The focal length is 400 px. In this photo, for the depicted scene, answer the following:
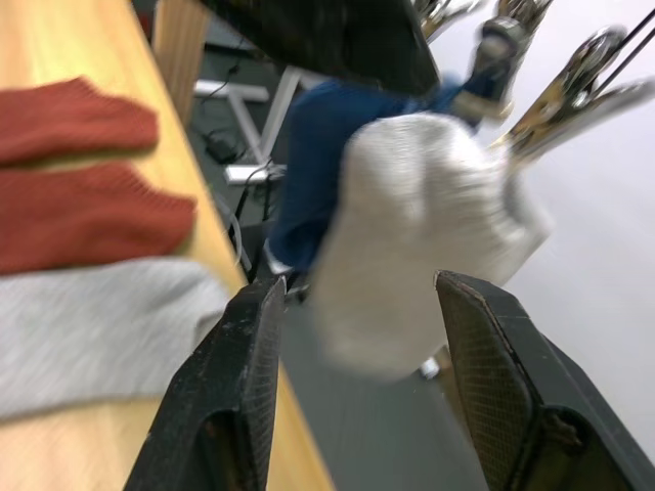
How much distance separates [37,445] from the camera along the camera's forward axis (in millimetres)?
183

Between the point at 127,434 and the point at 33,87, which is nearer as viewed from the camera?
the point at 127,434

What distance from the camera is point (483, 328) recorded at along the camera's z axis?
74 millimetres

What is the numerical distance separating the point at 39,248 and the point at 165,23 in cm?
26.1

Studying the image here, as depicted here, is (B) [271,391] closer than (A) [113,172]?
Yes

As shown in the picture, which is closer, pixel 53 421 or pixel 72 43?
pixel 53 421

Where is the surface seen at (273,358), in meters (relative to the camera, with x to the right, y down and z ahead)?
(-0.011, 0.023, 0.080)

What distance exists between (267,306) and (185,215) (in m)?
0.22

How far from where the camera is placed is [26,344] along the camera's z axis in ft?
0.65

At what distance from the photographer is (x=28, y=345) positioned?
19.8 cm

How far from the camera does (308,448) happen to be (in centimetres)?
22.6

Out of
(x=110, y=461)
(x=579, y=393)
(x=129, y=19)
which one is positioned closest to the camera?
(x=579, y=393)

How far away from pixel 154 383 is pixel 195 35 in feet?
1.11

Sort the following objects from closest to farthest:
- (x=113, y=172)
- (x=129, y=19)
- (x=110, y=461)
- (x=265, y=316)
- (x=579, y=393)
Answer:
1. (x=579, y=393)
2. (x=265, y=316)
3. (x=110, y=461)
4. (x=113, y=172)
5. (x=129, y=19)

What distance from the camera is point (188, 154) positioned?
33.0 cm

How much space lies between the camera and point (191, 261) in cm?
26.3

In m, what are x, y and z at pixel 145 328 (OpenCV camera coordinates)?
(-0.103, 0.047, 0.227)

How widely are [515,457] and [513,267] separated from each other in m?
0.09

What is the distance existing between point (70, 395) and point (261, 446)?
175 mm

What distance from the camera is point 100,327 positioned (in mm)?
218

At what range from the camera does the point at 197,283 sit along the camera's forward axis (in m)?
0.26

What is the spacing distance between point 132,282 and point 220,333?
0.633 feet

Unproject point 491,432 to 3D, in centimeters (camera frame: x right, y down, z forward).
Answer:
(2.9, 3.2, 6.9)
